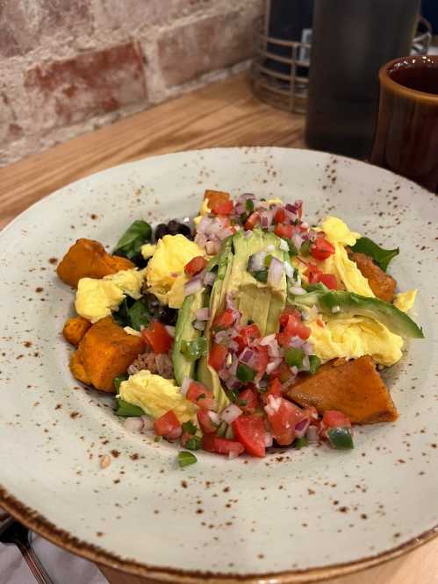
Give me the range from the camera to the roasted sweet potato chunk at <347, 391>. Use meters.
The roasted sweet potato chunk at <347, 391> sits about 0.389 m away.
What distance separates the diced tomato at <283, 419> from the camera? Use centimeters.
Roughly 38.8 cm.
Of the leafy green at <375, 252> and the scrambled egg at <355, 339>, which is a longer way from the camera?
The leafy green, I'd say.
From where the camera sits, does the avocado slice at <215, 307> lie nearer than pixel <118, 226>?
Yes.
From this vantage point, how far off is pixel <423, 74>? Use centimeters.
Roughly 51.5 cm from the viewpoint.
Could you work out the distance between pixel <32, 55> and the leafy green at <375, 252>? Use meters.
That's roughly 0.279 m.
